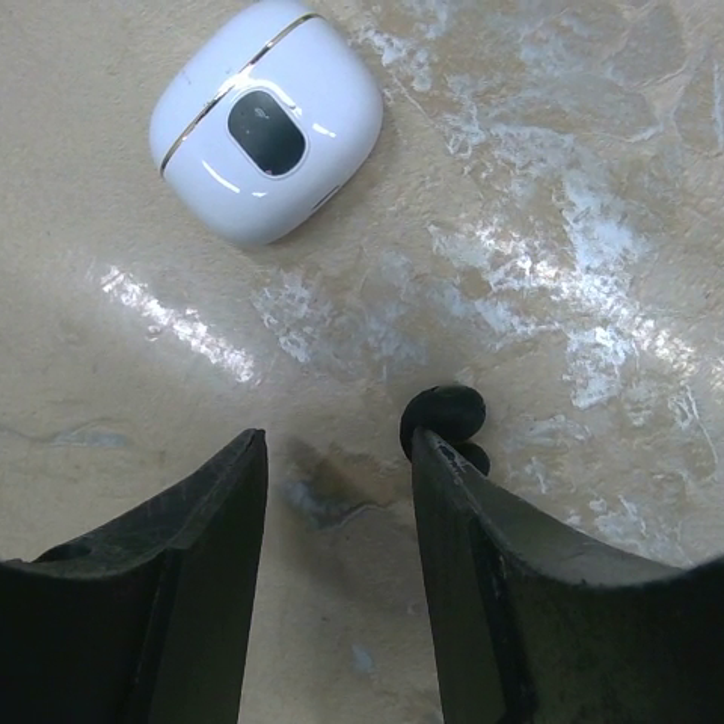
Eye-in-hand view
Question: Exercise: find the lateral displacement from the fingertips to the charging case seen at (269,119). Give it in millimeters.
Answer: 15 millimeters to the left.

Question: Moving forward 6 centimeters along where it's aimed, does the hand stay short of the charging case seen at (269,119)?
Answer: No.

